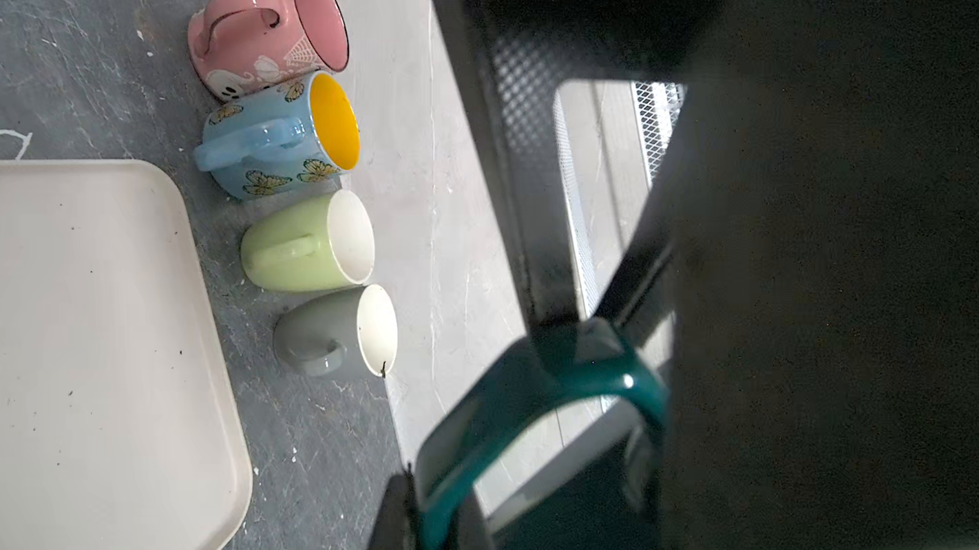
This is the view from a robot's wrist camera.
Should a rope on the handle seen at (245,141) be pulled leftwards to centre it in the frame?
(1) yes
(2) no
2

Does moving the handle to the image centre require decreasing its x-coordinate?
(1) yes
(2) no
2

